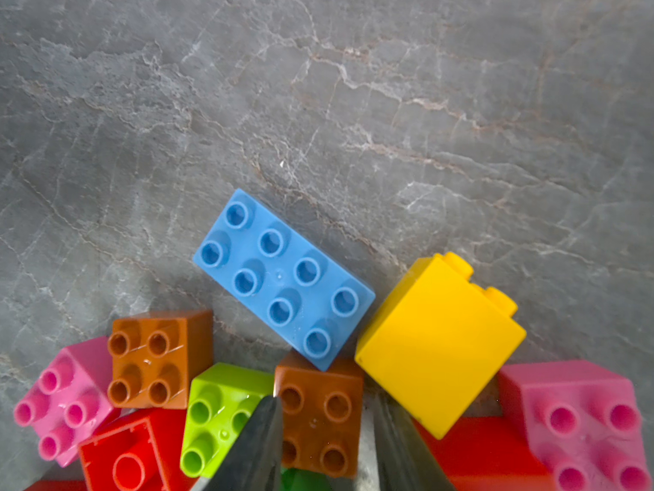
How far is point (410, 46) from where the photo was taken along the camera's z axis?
0.394ft

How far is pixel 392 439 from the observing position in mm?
74

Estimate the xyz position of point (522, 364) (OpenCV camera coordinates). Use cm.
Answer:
(7.4, 4.2, 10.8)

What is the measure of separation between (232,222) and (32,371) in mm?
131

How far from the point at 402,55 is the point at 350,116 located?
32 mm

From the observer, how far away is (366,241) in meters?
0.119

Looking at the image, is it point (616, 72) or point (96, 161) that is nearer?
point (616, 72)

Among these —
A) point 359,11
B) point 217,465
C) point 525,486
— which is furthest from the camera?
point 359,11

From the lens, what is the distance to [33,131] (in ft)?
0.477

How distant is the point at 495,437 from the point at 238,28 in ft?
0.608

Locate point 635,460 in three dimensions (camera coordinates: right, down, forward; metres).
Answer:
(0.090, 0.058, 0.084)

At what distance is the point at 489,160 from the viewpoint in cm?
11.4

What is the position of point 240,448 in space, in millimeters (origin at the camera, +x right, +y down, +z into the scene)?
(-21, 46, 70)

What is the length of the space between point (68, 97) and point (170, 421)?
153 mm

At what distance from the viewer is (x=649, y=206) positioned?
0.105 meters

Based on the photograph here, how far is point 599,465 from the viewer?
0.086 meters

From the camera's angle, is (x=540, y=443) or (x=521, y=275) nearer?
(x=540, y=443)

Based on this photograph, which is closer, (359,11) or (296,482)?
(296,482)

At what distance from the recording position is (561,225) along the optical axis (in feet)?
0.358

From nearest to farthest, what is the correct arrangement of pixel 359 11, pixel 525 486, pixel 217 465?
pixel 525 486
pixel 217 465
pixel 359 11

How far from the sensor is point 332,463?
3.81 inches

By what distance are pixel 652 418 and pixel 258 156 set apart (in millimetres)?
176

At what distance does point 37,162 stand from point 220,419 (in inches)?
5.92
